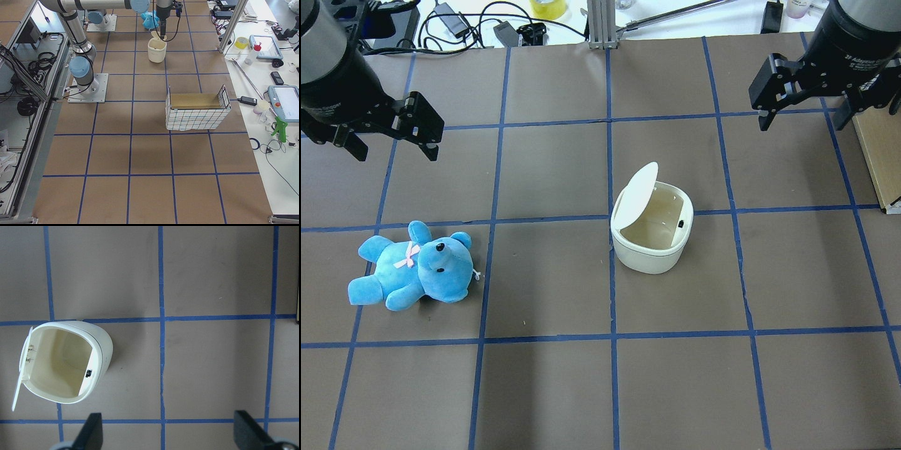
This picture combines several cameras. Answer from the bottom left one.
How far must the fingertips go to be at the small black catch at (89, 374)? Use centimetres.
22.5
